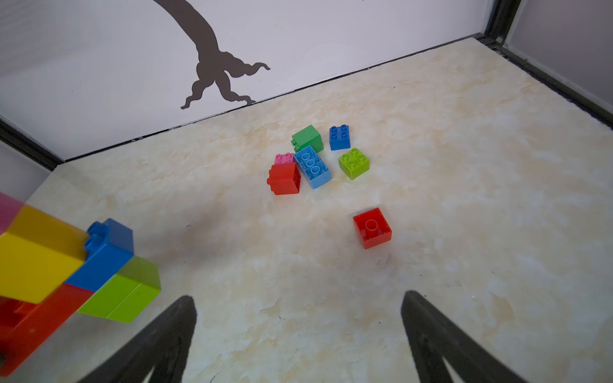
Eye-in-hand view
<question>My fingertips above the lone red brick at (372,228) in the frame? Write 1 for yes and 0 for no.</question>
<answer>0</answer>
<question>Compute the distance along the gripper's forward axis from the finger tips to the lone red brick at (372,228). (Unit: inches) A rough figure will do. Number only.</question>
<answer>5</answer>
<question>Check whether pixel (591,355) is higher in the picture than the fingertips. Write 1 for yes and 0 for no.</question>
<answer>0</answer>
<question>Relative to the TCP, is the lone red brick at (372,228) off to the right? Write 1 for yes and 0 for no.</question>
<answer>1</answer>
